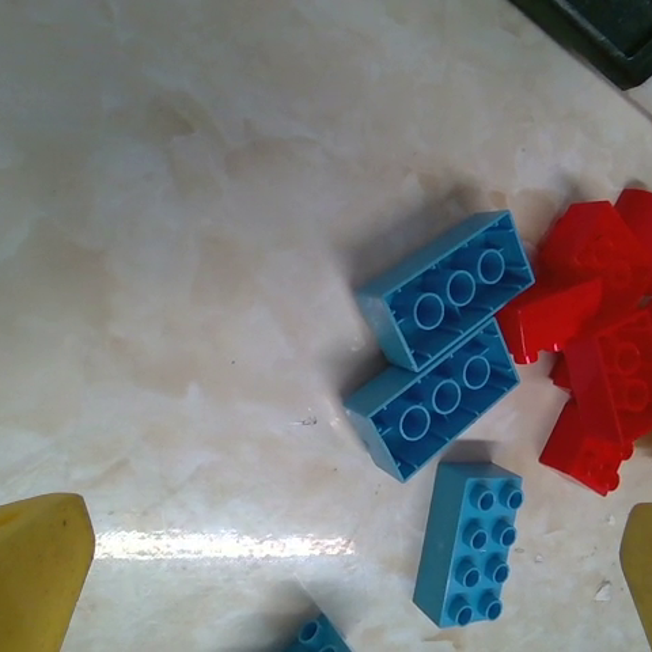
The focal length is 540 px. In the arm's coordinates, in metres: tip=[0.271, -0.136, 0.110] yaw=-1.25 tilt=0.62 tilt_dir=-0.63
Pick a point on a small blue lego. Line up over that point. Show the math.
Small blue lego: pixel (436, 298)
Going straight down, the gripper lands at: (208, 405)
Gap right in the image ≈ 0.074 m
Gap up in the image ≈ 0.036 m
Image right, in the arm's axes = (cos(yaw), sin(yaw)) = (cos(-1.25), sin(-1.25)) = (0.315, -0.949)
Image up, in the arm's axes = (-sin(yaw), cos(yaw)) = (0.949, 0.315)
Move = gap right * image right + gap up * image up = 0.074 * (0.315, -0.949) + 0.036 * (0.949, 0.315) = (0.057, -0.059) m
Goal = tip + move = (0.271, -0.136) + (0.057, -0.059) = (0.328, -0.195) m
Distance to move = sqrt(0.057^2 + (-0.059)^2) = 0.082 m
Lined up before the move (within 0.02 m)? 0.082 >= 0.02, so no
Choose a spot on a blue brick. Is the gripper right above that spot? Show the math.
Blue brick: pixel (463, 571)
Going straight down, the gripper lands at: (208, 405)
Gap right in the image ≈ 0.093 m
Gap up in the image ≈ -0.073 m
Image right, in the arm's axes = (cos(yaw), sin(yaw)) = (cos(-1.25), sin(-1.25)) = (0.315, -0.949)
Image up, in the arm's axes = (-sin(yaw), cos(yaw)) = (0.949, 0.315)
Move = gap right * image right + gap up * image up = 0.093 * (0.315, -0.949) + (-0.073) * (0.949, 0.315) = (-0.040, -0.111) m
Goal = tip + move = (0.271, -0.136) + (-0.040, -0.111) = (0.231, -0.247) m
Distance to move = sqrt((-0.040)^2 + (-0.111)^2) = 0.118 m
Lined up (within 0.02 m)? 0.118 >= 0.02, so no
